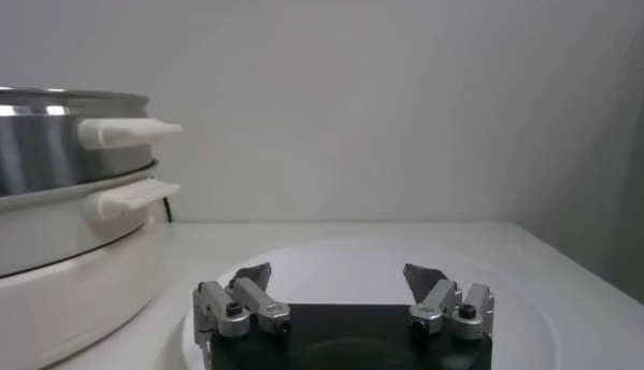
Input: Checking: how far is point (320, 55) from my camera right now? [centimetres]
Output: 58.7
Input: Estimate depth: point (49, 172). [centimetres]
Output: 26.2
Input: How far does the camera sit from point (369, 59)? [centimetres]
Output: 58.2
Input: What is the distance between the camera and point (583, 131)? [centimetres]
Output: 58.6
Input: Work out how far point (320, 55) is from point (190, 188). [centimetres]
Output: 33.5
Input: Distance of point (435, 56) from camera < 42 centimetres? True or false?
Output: False
